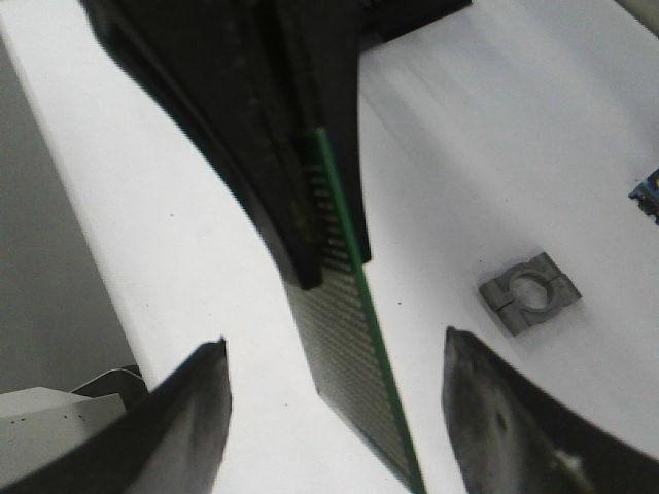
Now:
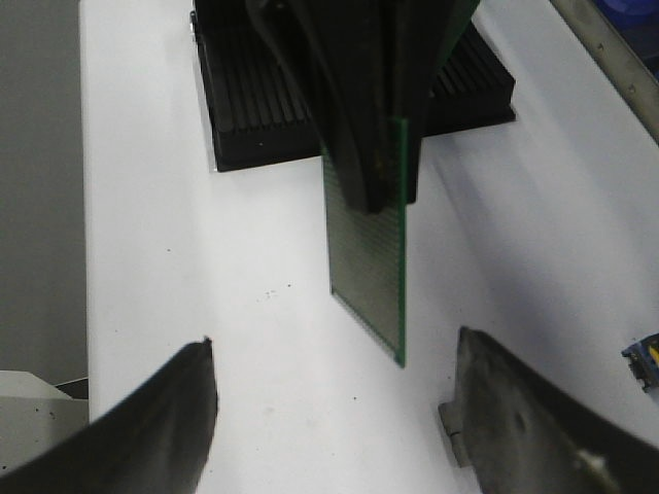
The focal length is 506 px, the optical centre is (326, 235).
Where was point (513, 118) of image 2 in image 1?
[469, 3]
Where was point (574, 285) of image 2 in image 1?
[569, 147]
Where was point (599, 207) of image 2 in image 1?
[573, 68]
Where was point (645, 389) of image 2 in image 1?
[657, 222]
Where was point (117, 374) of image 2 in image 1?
[165, 344]
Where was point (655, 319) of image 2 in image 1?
[649, 159]
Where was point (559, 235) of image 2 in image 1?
[544, 103]
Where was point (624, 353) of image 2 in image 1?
[631, 195]
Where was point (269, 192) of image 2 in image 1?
hidden
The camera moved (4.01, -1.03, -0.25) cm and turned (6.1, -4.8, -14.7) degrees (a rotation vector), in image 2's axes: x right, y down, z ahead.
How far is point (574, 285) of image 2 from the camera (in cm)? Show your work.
In image 1: (569, 147)
Lens distortion: small
Without the rotation = (569, 147) rotated by (-6.1, 4.8, 14.7) degrees = (630, 271)
Shift in x = 630 - 574 = 56 px
Pixels from centre = 630 - 326 = 304 px
Depth = (focal length × move right - pixels from centre × move ahead) / shift = (506 × 4.01 - 304 × (-0.25)) / 56 = (2029.06 - (-76)) / 56 = 2105.06 / 56 = 37.6 cm
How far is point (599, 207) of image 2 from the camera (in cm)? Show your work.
In image 1: (573, 68)
Lens distortion: small
Without the rotation = (573, 68) rotated by (-6.1, 4.8, 14.7) degrees = (650, 193)
Shift in x = 650 - 599 = 51 px
Pixels from centre = 650 - 326 = 324 px
Depth = (focal length × move right - pixels from centre × move ahead) / shift = (506 × 4.01 - 324 × (-0.25)) / 51 = (2029.06 - (-81)) / 51 = 2110.06 / 51 = 41.4 cm
